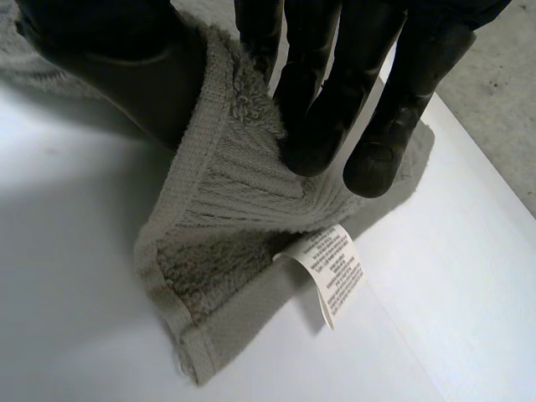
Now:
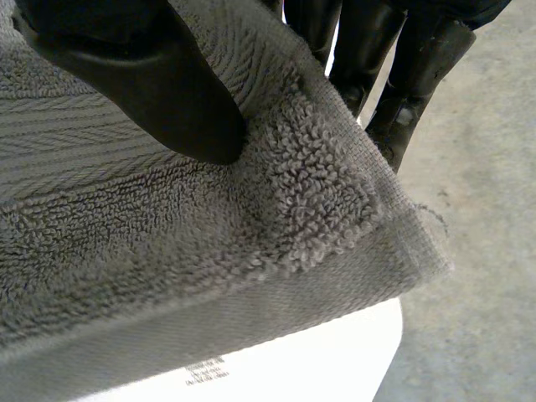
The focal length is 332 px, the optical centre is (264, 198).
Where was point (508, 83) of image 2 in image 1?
out of view
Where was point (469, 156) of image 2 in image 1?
out of view
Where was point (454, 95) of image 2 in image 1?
out of view
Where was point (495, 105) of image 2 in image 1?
out of view
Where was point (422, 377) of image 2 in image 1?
out of view
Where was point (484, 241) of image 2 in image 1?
out of view
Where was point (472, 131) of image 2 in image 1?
out of view
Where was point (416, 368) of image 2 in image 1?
out of view
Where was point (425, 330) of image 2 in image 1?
out of view
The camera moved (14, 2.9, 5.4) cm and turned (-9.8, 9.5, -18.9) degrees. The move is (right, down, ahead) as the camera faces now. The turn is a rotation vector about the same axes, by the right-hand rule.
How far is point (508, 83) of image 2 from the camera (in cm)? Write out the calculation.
Match in image 1: out of view, so can't triangulate
Depth by eye ≈ 46.0 cm
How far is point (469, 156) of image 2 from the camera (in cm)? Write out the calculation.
Match in image 1: out of view, so can't triangulate
Depth by eye ≈ 50.2 cm
